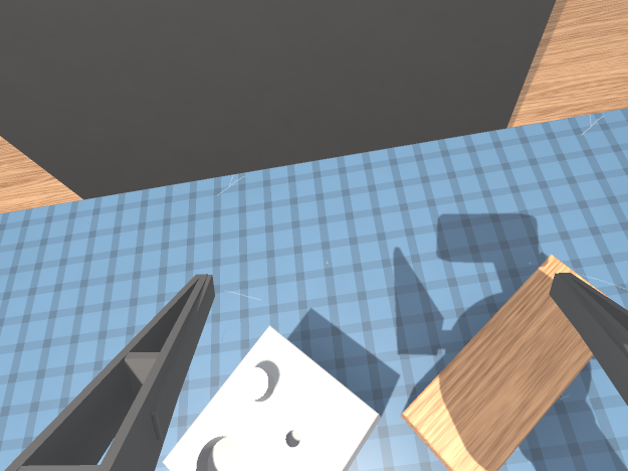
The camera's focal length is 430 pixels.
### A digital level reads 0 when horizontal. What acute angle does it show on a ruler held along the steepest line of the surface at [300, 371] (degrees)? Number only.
0

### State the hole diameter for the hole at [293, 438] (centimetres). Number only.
0.9

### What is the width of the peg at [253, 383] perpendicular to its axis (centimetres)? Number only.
1.8

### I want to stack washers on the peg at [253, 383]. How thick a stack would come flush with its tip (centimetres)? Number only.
1.5

